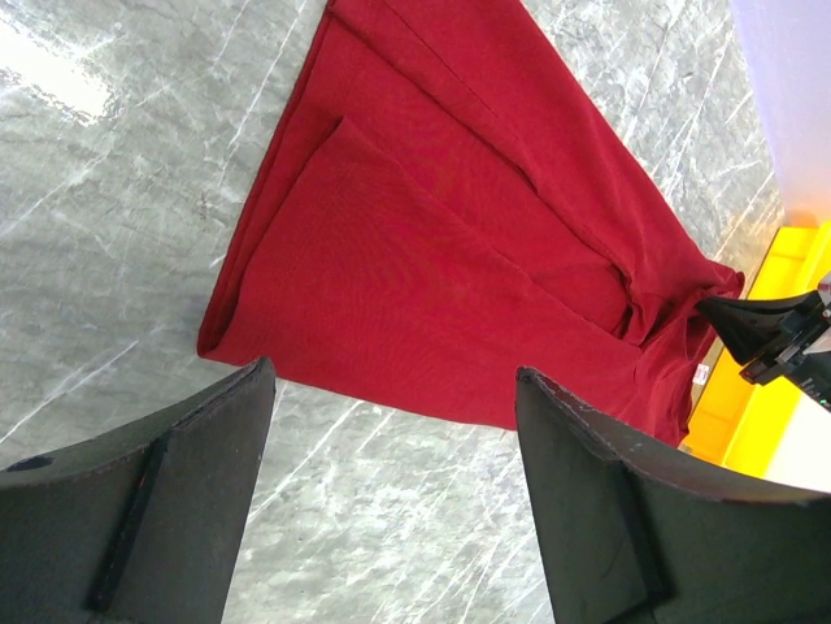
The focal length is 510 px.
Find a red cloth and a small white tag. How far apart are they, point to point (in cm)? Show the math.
Red cloth: pixel (451, 226), depth ≈ 32.2 cm
Small white tag: pixel (703, 373), depth ≈ 66.6 cm
Gap across the image ≈ 38.2 cm
Depth gap = 66.6 − 32.2 = 34.4 cm
Total distance = √(gap across the image² + depth gap²) = √(38.2² + 34.4²) = 51.4 cm
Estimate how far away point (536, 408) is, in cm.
12.6
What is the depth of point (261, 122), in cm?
24.8
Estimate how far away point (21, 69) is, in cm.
19.0
